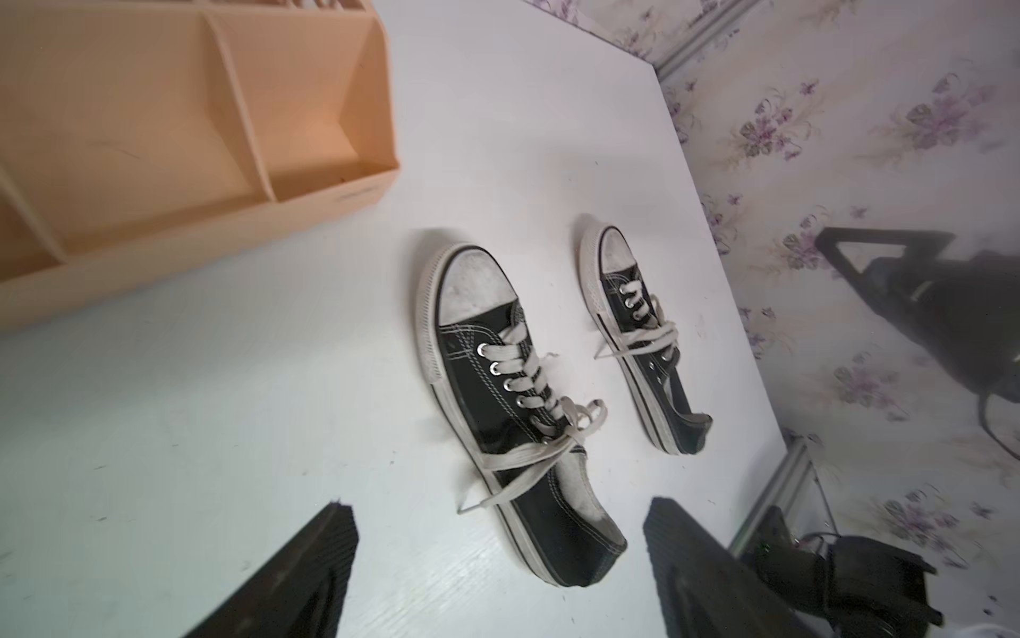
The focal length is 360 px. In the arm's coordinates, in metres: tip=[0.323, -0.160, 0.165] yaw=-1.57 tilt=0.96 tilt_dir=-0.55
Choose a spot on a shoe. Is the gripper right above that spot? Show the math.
Shoe: at (522, 435)
Where the gripper would land: (344, 470)
Offset right in the picture: about 0.118 m
Offset up in the picture: about 0.020 m
Picture right, in the arm's axes = (cos(yaw), sin(yaw)) = (cos(-1.57), sin(-1.57)) = (0.001, -1.000)
Picture up, in the arm's axes = (-sin(yaw), cos(yaw)) = (1.000, 0.001)
Move = offset right * picture right + offset up * picture up = 0.118 * (0.001, -1.000) + 0.020 * (1.000, 0.001) = (0.020, -0.118) m
Target = tip + move = (0.323, -0.160) + (0.020, -0.118) = (0.343, -0.278) m
Distance to move = sqrt(0.020^2 + (-0.118)^2) = 0.120 m
Lined up (within 0.02 m)? 0.120 >= 0.02, so no
